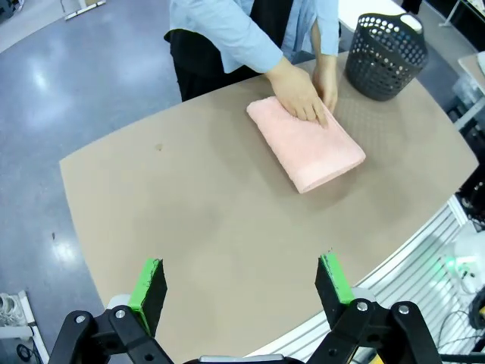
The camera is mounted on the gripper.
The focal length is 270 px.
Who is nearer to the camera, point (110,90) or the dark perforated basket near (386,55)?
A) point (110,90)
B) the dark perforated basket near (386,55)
B
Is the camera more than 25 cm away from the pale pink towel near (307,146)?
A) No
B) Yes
B
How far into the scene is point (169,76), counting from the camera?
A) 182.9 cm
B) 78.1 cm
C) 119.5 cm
A
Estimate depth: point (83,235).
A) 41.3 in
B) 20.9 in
B
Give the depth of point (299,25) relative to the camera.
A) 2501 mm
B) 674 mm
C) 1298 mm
B
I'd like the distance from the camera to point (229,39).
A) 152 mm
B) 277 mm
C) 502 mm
C
